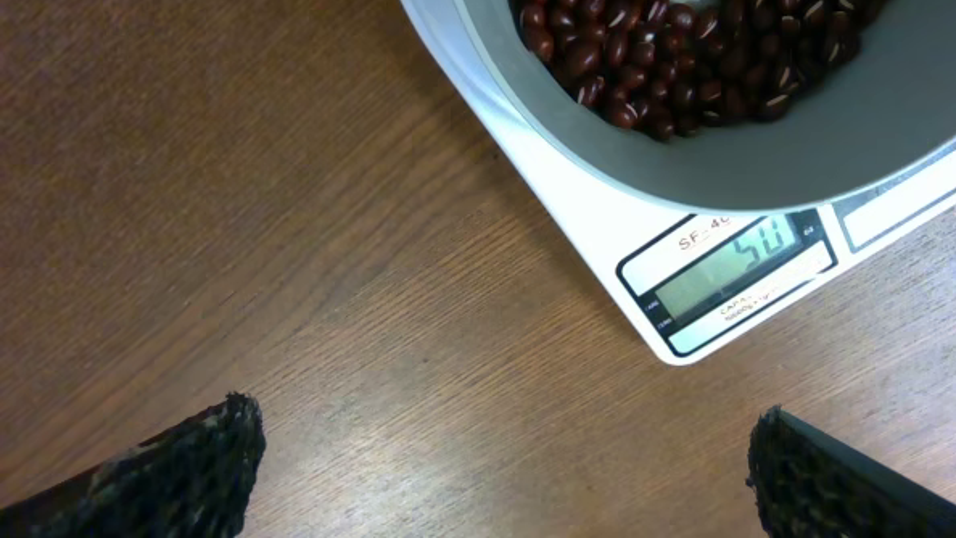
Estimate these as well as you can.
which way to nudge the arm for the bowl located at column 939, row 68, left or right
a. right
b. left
a
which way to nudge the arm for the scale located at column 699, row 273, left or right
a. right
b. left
a
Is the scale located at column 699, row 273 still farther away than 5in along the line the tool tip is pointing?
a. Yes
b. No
b
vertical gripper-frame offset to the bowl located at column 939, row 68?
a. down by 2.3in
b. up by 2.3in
b
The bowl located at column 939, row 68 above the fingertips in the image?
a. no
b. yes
b
